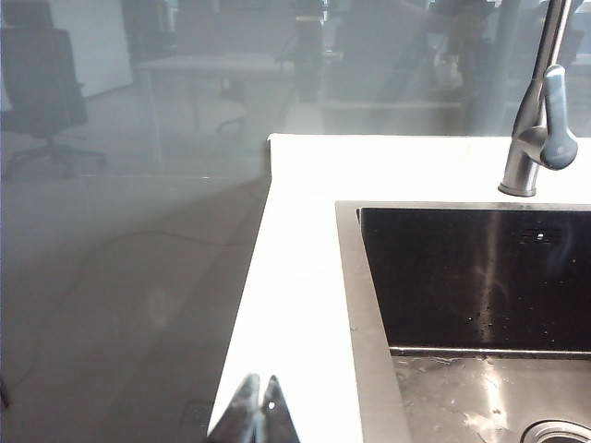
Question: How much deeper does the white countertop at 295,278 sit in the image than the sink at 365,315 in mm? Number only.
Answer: 49

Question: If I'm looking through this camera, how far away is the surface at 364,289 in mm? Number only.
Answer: 335

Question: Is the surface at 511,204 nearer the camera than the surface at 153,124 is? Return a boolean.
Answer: True

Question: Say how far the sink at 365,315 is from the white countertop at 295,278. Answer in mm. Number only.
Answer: 74

